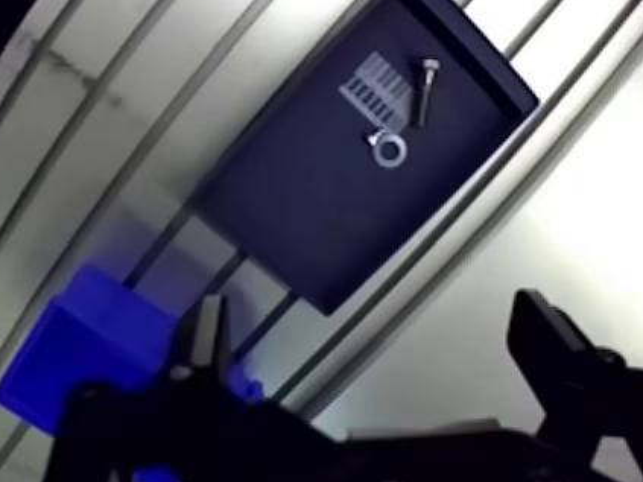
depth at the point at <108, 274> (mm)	406
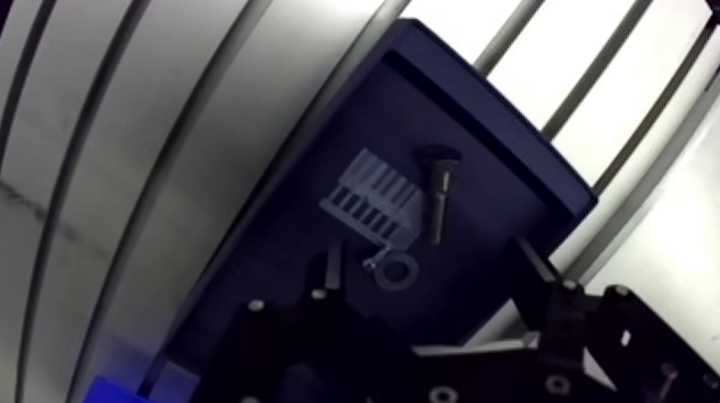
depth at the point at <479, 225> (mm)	217
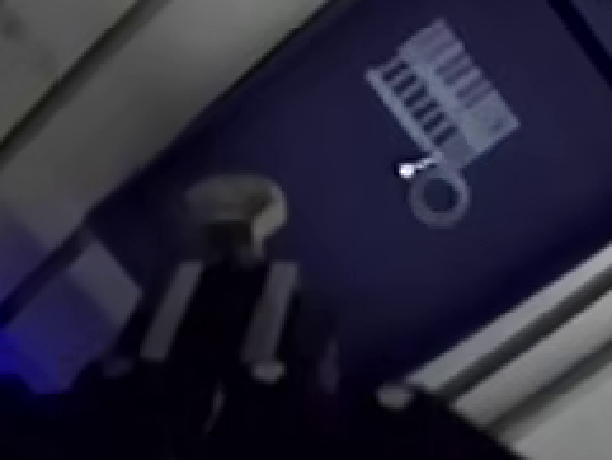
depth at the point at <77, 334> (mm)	424
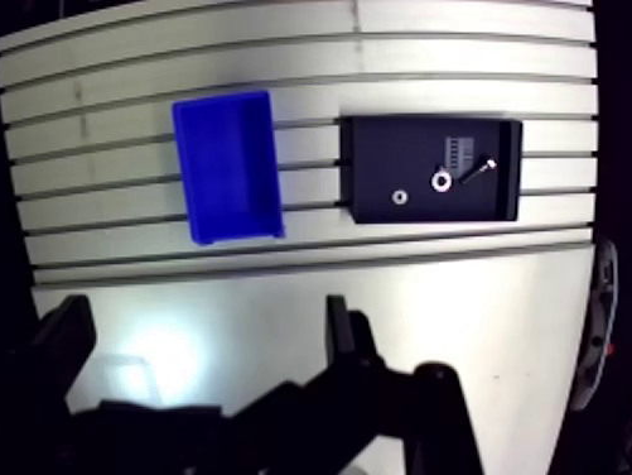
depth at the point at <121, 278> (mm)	600
